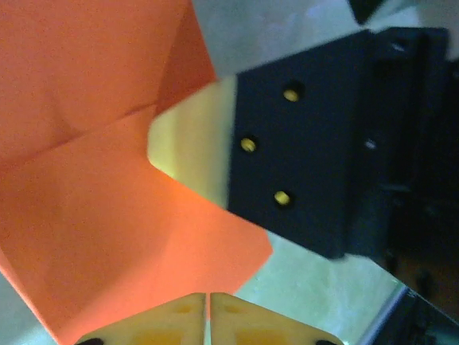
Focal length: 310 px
Query: How far laterally do the gripper fingers have to travel to be aligned with the orange-red paper at (x=60, y=83)?
Result: Left 4.4cm.
Query: If we only count the gripper's forward direction, how far is the orange-red paper at (x=60, y=83) from the fingertips?
Result: 2.5cm.
